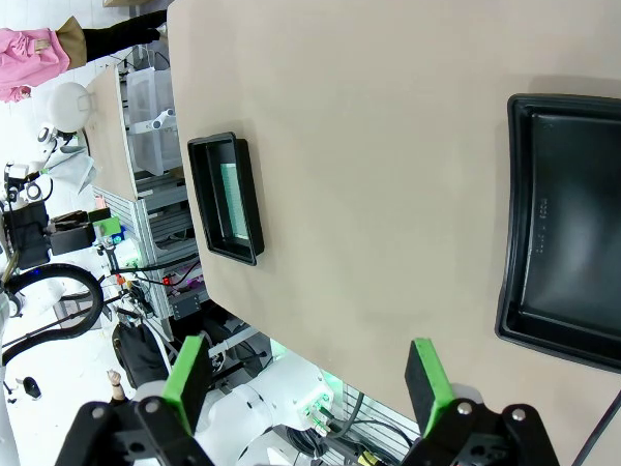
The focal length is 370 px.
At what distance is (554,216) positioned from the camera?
0.241 metres

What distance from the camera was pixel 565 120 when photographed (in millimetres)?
214

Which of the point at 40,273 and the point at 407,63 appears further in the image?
the point at 40,273

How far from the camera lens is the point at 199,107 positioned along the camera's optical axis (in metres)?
0.564

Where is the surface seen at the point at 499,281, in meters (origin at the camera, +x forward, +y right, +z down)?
(0.292, 0.165, 0.041)

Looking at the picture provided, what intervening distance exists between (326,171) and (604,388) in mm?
362

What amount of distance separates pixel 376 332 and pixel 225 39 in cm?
44.1

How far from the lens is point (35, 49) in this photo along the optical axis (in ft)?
5.032

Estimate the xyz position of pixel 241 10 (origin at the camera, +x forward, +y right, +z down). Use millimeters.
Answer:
(422, -89, -294)

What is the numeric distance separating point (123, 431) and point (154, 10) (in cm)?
322.7

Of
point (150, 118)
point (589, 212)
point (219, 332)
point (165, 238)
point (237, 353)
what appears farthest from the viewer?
point (237, 353)

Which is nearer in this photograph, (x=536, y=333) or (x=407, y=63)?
(x=536, y=333)

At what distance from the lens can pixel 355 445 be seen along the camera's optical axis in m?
0.732

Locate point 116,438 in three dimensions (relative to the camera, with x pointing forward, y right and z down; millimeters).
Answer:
(83, -55, 58)

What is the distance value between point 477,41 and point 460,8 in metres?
0.032

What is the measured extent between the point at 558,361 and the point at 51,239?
1.947 feet

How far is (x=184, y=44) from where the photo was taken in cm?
54.5

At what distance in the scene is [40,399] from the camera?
74.64 inches

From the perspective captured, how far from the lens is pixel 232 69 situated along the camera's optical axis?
0.473 meters

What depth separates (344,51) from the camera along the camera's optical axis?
0.338 m

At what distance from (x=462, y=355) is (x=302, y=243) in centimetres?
23.9

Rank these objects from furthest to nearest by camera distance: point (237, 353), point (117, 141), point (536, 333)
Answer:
point (237, 353) > point (117, 141) > point (536, 333)

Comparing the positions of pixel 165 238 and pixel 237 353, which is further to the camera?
pixel 237 353
